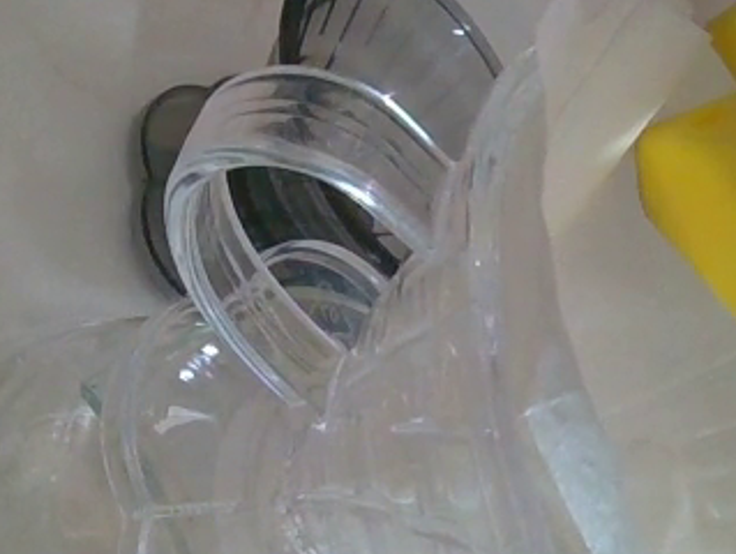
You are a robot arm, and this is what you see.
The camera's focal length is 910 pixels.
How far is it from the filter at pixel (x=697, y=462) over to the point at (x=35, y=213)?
19.0 cm
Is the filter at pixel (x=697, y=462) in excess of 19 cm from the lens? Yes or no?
no
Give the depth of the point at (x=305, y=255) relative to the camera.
17.9 cm
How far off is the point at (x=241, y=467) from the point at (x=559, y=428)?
7.7 cm
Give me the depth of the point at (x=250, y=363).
12.5 cm
